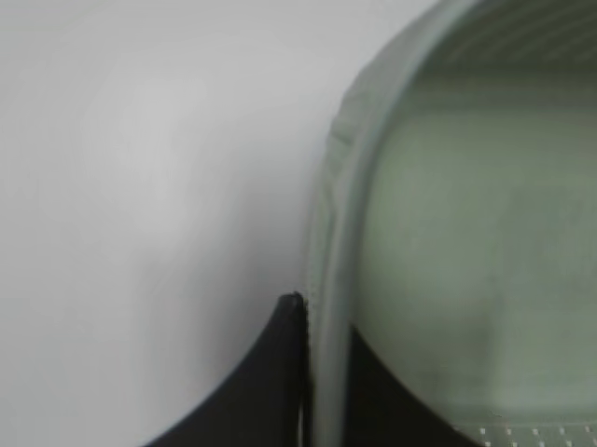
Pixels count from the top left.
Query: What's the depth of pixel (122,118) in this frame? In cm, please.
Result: Close to 22.2 centimetres.
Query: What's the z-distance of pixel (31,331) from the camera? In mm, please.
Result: It's roughly 222 millimetres from the lens.
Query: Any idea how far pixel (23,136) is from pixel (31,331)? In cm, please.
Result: Straight line: 9.3 centimetres.
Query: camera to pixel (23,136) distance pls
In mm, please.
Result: It's roughly 215 millimetres from the lens.
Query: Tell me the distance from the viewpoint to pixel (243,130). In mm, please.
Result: It's about 233 millimetres away.
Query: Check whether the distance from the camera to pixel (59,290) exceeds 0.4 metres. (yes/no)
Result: no
